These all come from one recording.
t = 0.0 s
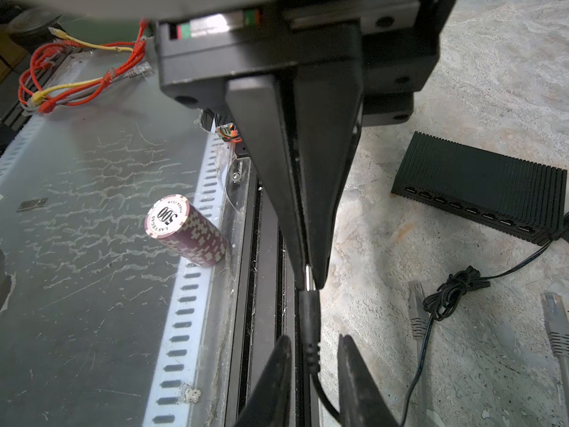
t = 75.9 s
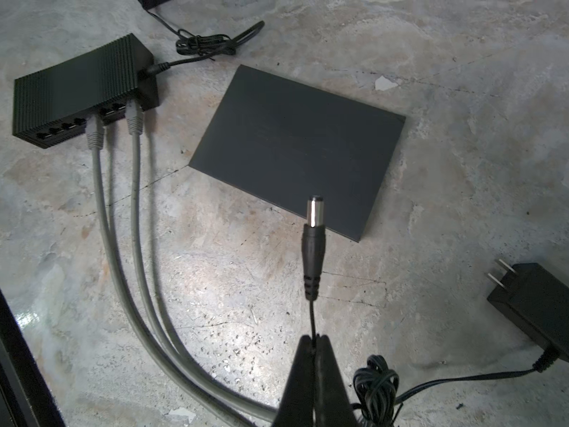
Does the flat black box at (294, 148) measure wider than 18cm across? no
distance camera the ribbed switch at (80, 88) roughly 24.4cm
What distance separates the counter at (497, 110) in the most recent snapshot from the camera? roughly 21.0cm
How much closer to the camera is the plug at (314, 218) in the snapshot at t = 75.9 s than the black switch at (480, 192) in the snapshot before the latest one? 14.0cm
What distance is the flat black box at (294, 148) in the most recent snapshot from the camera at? roughly 20.2cm
